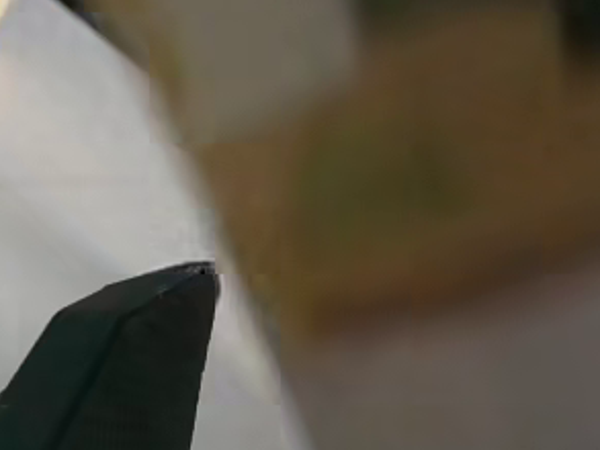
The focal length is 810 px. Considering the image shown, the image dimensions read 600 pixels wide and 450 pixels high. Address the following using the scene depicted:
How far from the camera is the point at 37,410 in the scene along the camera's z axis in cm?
6.8

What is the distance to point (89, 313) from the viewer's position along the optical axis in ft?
0.26

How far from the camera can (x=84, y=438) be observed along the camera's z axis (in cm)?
6.9

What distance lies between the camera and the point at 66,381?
7.1 cm

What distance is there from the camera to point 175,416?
0.289ft

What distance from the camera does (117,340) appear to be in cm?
7.6

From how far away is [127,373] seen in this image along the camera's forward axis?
77 millimetres

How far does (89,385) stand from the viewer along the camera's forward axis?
7.1cm
